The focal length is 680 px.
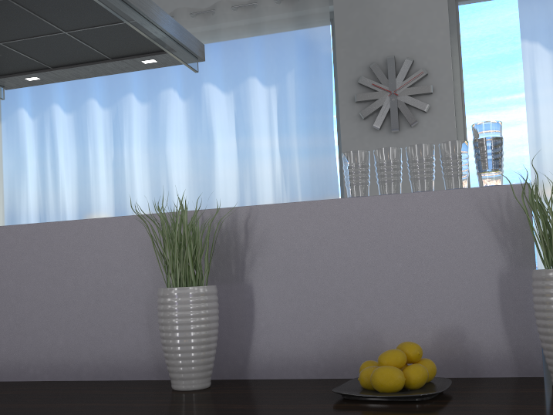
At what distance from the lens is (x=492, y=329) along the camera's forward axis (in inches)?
62.6

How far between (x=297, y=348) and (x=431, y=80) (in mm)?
3210

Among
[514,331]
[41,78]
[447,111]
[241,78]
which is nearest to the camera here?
[514,331]

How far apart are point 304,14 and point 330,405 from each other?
12.9 feet

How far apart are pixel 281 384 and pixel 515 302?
22.9 inches

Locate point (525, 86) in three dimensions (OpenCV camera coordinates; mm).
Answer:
(1607, -782, 4476)

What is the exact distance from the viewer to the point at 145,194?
16.6ft

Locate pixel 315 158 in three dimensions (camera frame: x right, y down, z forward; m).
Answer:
(0.27, -0.34, 4.75)

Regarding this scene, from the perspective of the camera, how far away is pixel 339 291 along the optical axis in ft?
5.55

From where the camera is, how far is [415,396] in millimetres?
1304

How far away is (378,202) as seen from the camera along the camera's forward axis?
1686 mm

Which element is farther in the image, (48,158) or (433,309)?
(48,158)

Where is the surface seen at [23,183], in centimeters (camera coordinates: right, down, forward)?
(-201, -19, 543)

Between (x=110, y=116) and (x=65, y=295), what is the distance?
3495 millimetres

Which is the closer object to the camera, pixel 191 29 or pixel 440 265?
pixel 440 265

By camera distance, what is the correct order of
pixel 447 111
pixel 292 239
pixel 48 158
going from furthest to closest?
pixel 48 158 > pixel 447 111 > pixel 292 239

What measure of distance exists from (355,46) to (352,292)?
3.29m

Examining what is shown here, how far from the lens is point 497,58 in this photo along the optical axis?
4.71 meters

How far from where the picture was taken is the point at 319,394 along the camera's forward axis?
146 cm

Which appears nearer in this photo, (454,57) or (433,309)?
(433,309)

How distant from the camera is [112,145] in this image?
5182 millimetres

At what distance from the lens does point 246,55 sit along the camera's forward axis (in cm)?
501

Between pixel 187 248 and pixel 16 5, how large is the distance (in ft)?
3.89
